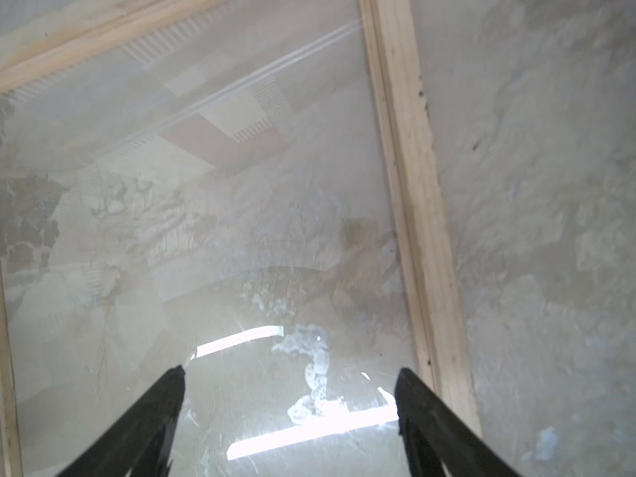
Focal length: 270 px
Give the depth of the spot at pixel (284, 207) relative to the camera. Estimated at 159 millimeters.
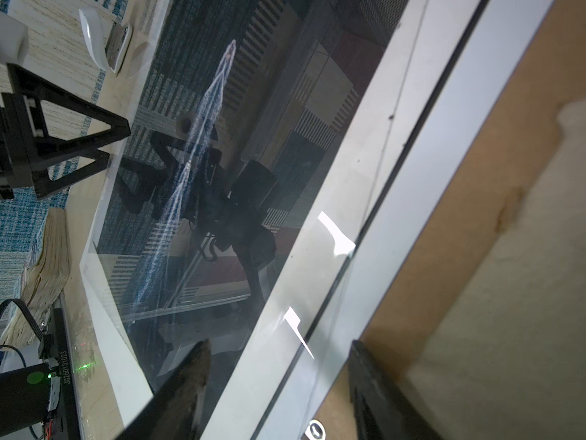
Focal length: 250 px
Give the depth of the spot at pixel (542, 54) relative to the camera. Estimated at 78 millimeters.
